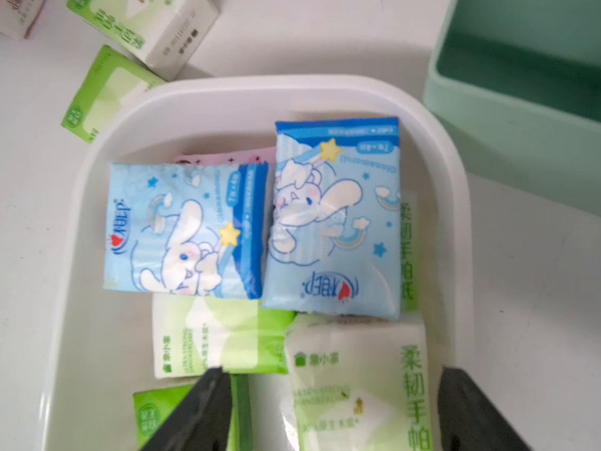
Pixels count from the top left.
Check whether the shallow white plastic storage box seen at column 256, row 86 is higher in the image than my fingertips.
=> Yes.
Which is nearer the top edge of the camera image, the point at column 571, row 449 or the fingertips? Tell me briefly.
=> The fingertips are closer to the top edge than the point at column 571, row 449.
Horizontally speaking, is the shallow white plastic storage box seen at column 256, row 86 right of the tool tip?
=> No.
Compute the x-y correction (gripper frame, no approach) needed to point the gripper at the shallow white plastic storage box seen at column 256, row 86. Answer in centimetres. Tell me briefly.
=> Shift 3.0 centimetres to the left and 5.4 centimetres up.
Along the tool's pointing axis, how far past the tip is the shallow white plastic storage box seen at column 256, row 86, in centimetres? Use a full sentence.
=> The approach depth from the fingertips to the shallow white plastic storage box seen at column 256, row 86 is about 8.9 centimetres.
